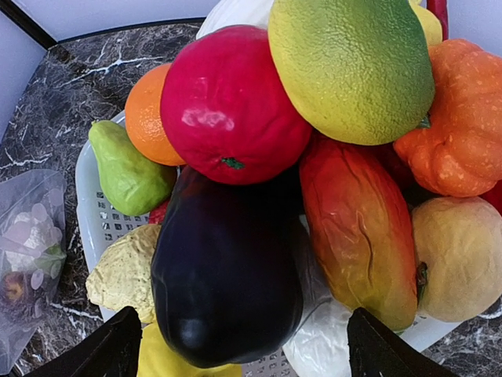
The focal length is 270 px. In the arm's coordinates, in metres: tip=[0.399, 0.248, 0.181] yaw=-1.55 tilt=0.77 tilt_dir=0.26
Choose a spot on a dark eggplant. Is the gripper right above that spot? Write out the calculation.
Dark eggplant: pixel (227, 288)
Where the gripper would land: (244, 325)
Error right in the image ≈ -0.006 m
Error up in the image ≈ 0.015 m
Image right, in the arm's axes = (cos(yaw), sin(yaw)) = (cos(-1.55), sin(-1.55)) = (0.021, -1.000)
Image up, in the arm's axes = (-sin(yaw), cos(yaw)) = (1.000, 0.021)
Move = error right × image right + error up × image up = -0.006 × (0.021, -1.000) + 0.015 × (1.000, 0.021) = (0.015, 0.006) m
Target = tip + move = (0.399, 0.248) + (0.015, 0.006) = (0.414, 0.254) m
Length of the move = √(0.015² + 0.006²) = 0.016 m
Lined up (within 0.02 m)? 0.016 < 0.02, so yes
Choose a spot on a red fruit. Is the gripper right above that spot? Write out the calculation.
Red fruit: pixel (232, 122)
Where the gripper would land: (244, 325)
Error right in the image ≈ 0.000 m
Error up in the image ≈ 0.076 m
Image right, in the arm's axes = (cos(yaw), sin(yaw)) = (cos(-1.55), sin(-1.55)) = (0.021, -1.000)
Image up, in the arm's axes = (-sin(yaw), cos(yaw)) = (1.000, 0.021)
Move = error right × image right + error up × image up = 0.000 × (0.021, -1.000) + 0.076 × (1.000, 0.021) = (0.076, 0.002) m
Target = tip + move = (0.399, 0.248) + (0.076, 0.002) = (0.475, 0.250) m
Length of the move = √(0.076² + 0.002²) = 0.076 m
Lined up (within 0.02 m)? 0.076 ≥ 0.02, so no
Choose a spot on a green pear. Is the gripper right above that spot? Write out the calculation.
Green pear: pixel (136, 184)
Where the gripper would land: (244, 325)
Error right in the image ≈ -0.098 m
Error up in the image ≈ 0.082 m
Image right, in the arm's axes = (cos(yaw), sin(yaw)) = (cos(-1.55), sin(-1.55)) = (0.021, -1.000)
Image up, in the arm's axes = (-sin(yaw), cos(yaw)) = (1.000, 0.021)
Move = error right × image right + error up × image up = -0.098 × (0.021, -1.000) + 0.082 × (1.000, 0.021) = (0.080, 0.100) m
Target = tip + move = (0.399, 0.248) + (0.080, 0.100) = (0.479, 0.348) m
Length of the move = √(0.080² + 0.100²) = 0.128 m
Lined up (within 0.02 m)? 0.128 ≥ 0.02, so no
